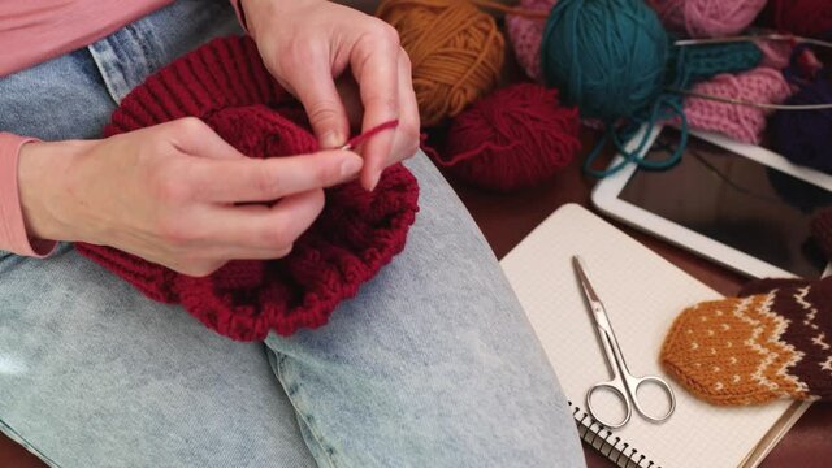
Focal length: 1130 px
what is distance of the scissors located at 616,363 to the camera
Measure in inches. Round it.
29 inches.
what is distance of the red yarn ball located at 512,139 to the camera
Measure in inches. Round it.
32 inches.
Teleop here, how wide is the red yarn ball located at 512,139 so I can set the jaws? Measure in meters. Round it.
0.07 meters.
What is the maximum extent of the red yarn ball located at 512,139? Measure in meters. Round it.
0.11 meters.
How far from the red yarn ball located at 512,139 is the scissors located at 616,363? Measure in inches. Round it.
7 inches.
